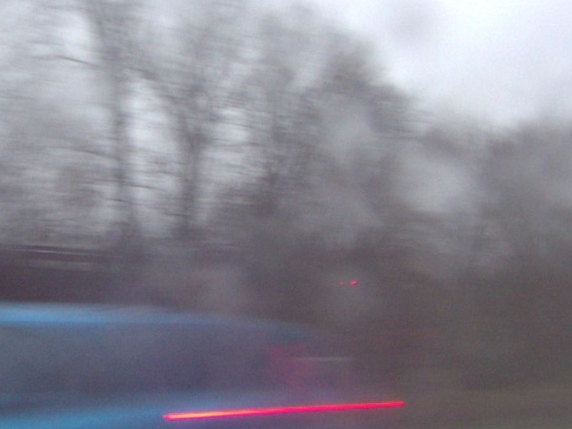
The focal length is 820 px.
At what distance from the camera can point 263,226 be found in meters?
22.5

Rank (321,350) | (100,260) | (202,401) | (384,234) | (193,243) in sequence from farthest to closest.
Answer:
(384,234) → (193,243) → (100,260) → (321,350) → (202,401)

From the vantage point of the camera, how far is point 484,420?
11.6 meters

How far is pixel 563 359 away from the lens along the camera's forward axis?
21.6m

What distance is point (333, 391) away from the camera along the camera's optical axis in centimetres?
462

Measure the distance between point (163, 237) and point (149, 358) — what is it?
47.0ft

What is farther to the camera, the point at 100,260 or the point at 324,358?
the point at 100,260

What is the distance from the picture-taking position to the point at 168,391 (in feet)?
13.8

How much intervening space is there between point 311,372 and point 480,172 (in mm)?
20754

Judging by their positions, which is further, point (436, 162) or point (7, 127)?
point (436, 162)

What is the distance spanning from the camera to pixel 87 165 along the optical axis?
747 inches

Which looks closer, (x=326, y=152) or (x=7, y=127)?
(x=7, y=127)

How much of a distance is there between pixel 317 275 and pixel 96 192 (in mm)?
6452

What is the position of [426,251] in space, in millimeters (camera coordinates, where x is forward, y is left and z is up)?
(21092, -3315, -915)

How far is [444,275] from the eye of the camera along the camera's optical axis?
72.2 ft

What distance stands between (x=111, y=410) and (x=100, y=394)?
9cm

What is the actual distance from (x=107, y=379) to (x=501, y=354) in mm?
16374

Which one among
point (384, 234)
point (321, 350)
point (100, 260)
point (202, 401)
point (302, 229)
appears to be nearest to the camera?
point (202, 401)

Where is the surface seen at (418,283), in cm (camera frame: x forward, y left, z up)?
(2109, -316, -166)

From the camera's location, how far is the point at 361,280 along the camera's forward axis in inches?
872

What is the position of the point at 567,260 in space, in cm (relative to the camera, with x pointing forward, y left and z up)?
(2568, -788, -138)

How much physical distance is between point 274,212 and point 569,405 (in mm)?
9462

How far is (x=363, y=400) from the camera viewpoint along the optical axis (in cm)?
480
